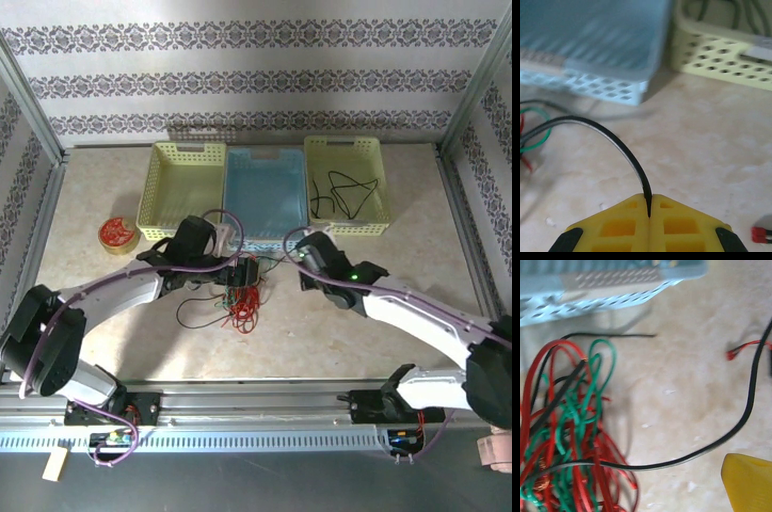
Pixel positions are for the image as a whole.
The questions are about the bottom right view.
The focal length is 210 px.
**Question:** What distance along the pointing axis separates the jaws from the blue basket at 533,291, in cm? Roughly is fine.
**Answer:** 4 centimeters.

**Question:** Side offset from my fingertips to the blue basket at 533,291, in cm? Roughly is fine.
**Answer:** Left: 4 centimeters.

